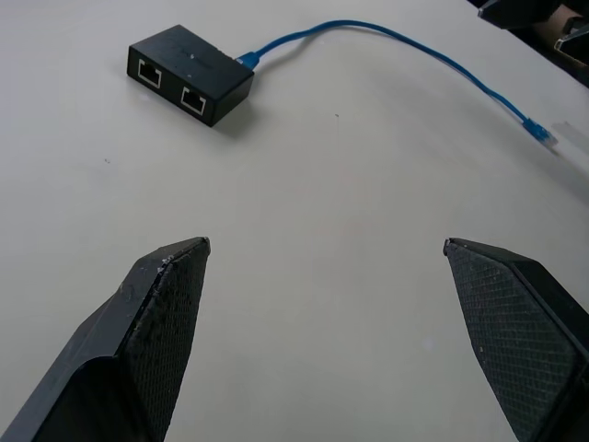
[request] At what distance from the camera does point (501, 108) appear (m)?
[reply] Roughly 0.374 m.
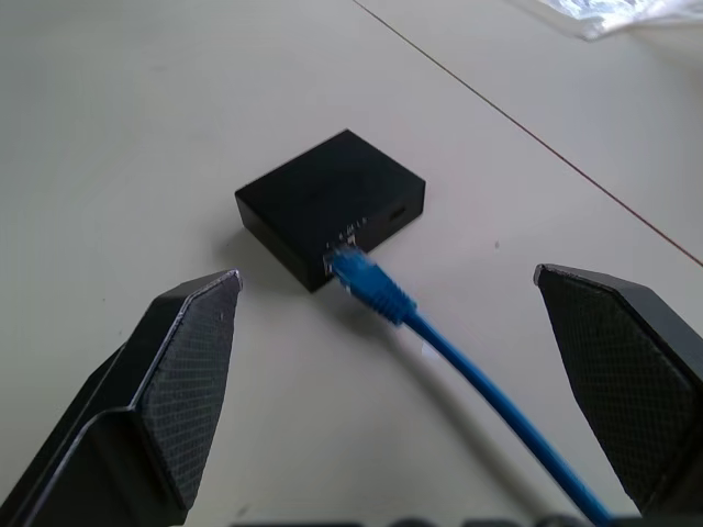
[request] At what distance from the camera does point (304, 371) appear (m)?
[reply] Roughly 0.150 m.
